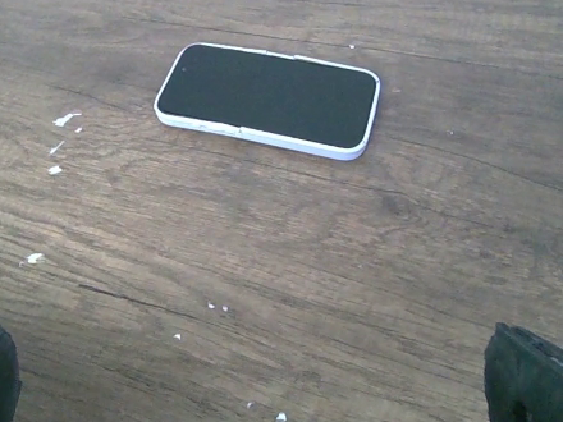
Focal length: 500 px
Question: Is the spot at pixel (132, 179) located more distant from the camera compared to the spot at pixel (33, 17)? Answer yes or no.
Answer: no

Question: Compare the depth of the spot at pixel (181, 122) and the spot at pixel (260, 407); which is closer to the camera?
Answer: The spot at pixel (260, 407), by the look of it.

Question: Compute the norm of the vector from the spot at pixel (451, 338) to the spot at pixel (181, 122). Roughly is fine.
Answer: Straight line: 22 cm.

